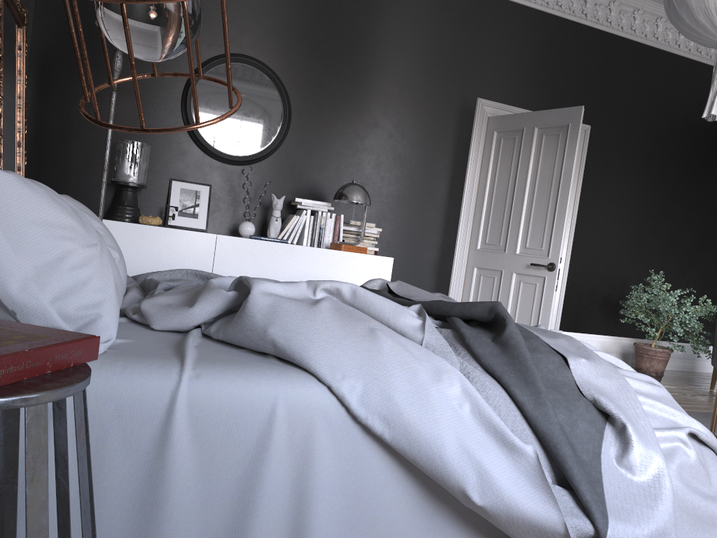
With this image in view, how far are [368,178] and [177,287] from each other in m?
3.64

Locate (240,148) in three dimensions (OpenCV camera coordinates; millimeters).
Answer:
(-1005, -1134, 5287)

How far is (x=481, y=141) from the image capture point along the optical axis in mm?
6121

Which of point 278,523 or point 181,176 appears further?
point 181,176

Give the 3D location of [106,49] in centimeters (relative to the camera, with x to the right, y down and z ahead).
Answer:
(-29, -27, 71)

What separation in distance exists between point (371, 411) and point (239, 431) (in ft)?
1.17

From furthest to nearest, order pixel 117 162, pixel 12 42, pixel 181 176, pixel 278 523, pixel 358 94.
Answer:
pixel 358 94 > pixel 181 176 > pixel 117 162 > pixel 12 42 > pixel 278 523

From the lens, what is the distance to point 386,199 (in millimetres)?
5841

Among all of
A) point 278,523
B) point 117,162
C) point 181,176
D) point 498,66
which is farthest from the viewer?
point 498,66

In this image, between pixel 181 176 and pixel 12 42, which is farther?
pixel 181 176

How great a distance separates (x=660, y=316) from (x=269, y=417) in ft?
19.1

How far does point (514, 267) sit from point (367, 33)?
2.52 metres

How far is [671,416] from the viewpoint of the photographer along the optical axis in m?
2.02

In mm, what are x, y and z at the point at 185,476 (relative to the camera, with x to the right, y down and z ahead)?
(-434, 489, 1562)

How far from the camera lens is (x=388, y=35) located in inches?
224

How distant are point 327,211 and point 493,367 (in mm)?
3547

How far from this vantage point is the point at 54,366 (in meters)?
1.03

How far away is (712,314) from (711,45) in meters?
3.76

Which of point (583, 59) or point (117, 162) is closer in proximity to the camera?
point (117, 162)

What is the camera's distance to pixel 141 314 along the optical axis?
2087 mm

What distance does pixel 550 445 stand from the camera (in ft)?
5.71

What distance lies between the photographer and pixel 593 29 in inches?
254

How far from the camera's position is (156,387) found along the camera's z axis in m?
1.53
